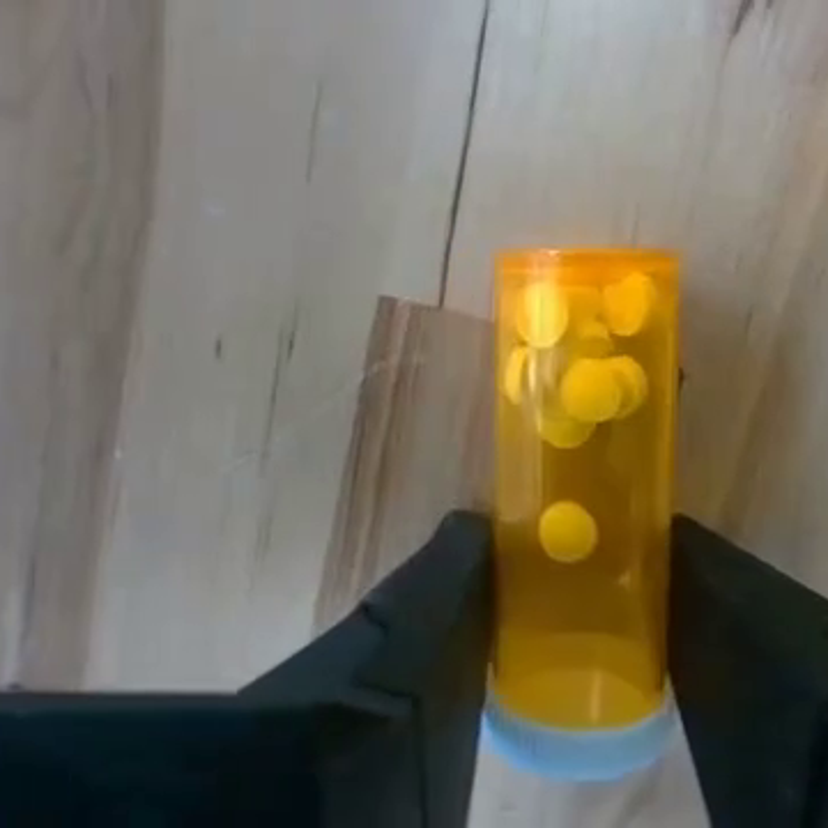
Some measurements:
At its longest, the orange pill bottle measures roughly 62 millimetres.
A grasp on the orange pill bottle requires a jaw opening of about 21 millimetres.
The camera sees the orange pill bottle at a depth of 88 millimetres.
